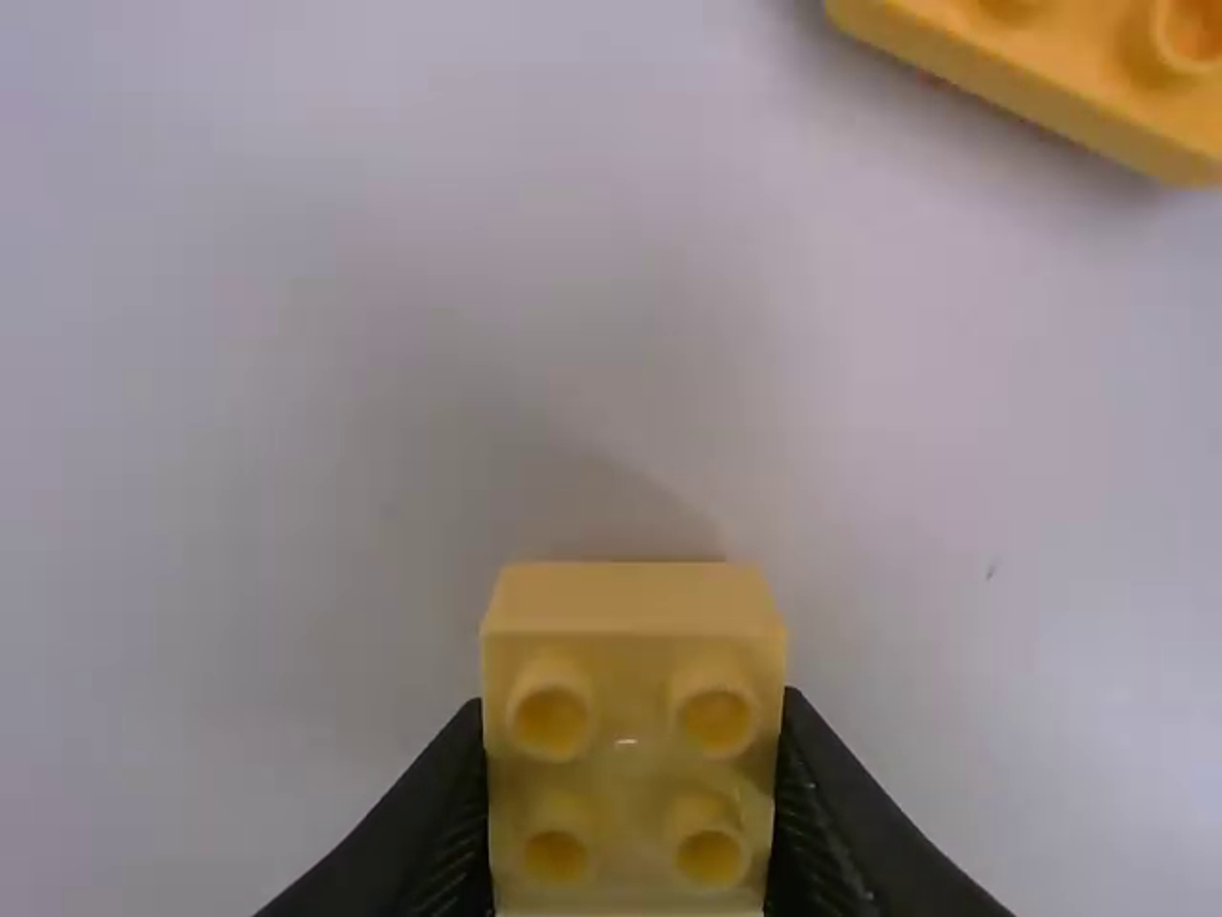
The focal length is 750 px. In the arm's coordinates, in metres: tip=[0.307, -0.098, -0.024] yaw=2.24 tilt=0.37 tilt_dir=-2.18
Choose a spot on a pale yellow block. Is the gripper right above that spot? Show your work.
Pale yellow block: pixel (631, 640)
Spot straight below the gripper: (631, 736)
Gap right in the picture ≈ 0.001 m
Gap up in the picture ≈ 0.018 m
Picture right, in the arm's axes = (cos(yaw), sin(yaw)) = (cos(2.24), sin(2.24)) = (-0.620, 0.784)
Picture up, in the arm's axes = (-sin(yaw), cos(yaw)) = (-0.784, -0.620)
Move = gap right × picture right + gap up × picture up = 0.001 × (-0.620, 0.784) + 0.018 × (-0.784, -0.620) = (-0.015, -0.010) m
Goal = tip + move = (0.307, -0.098) + (-0.015, -0.010) = (0.292, -0.108) m
Distance to move = √((-0.015)² + (-0.010)²) = 0.018 m
Lined up (within 0.02 m)? 0.018 < 0.02, so yes
